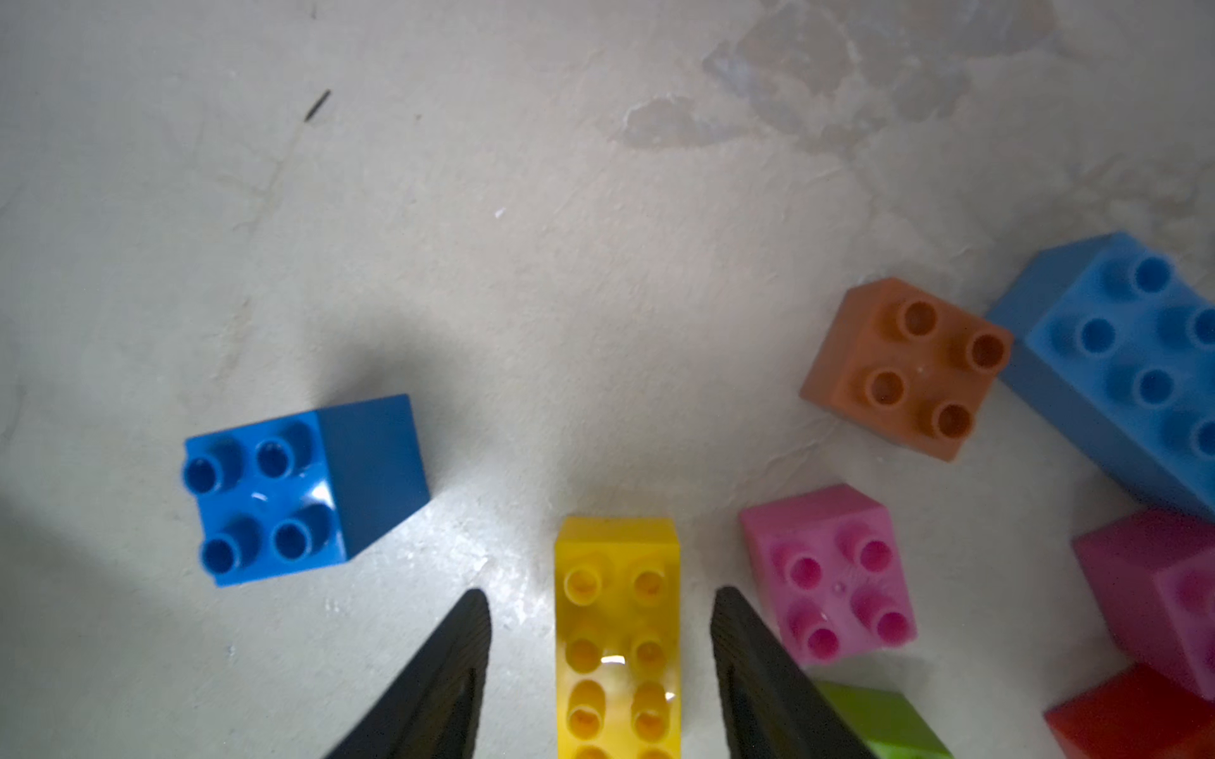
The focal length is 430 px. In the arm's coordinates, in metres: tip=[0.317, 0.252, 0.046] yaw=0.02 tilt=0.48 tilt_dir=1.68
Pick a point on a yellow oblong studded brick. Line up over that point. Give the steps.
Yellow oblong studded brick: pixel (617, 557)
Going straight down, the gripper lands at: (605, 593)
Gap right in the picture ~ 0.003 m
Gap up in the picture ~ 0.009 m
Picture right, in the arm's axes = (cos(yaw), sin(yaw)) = (cos(0.02), sin(0.02)) = (1.000, 0.020)
Picture up, in the arm's axes = (-sin(yaw), cos(yaw)) = (-0.020, 1.000)
Move = gap right * picture right + gap up * picture up = 0.003 * (1.000, 0.020) + 0.009 * (-0.020, 1.000) = (0.003, 0.009) m
Goal = tip + move = (0.317, 0.252) + (0.003, 0.009) = (0.320, 0.261) m
Distance to move = sqrt(0.003**2 + 0.009**2) = 0.009 m
Lined up before moving (within 0.02 m)? 0.009 < 0.02, so yes
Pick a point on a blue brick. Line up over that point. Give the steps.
Blue brick: pixel (301, 486)
Going straight down, the gripper lands at: (605, 593)
Gap right in the picture ~ -0.066 m
Gap up in the picture ~ 0.028 m
Picture right, in the arm's axes = (cos(yaw), sin(yaw)) = (cos(0.02), sin(0.02)) = (1.000, 0.020)
Picture up, in the arm's axes = (-sin(yaw), cos(yaw)) = (-0.020, 1.000)
Move = gap right * picture right + gap up * picture up = -0.066 * (1.000, 0.020) + 0.028 * (-0.020, 1.000) = (-0.067, 0.027) m
Goal = tip + move = (0.317, 0.252) + (-0.067, 0.027) = (0.250, 0.279) m
Distance to move = sqrt((-0.067)**2 + 0.027**2) = 0.072 m
Lined up before moving (within 0.02 m)? 0.072 >= 0.02, so no
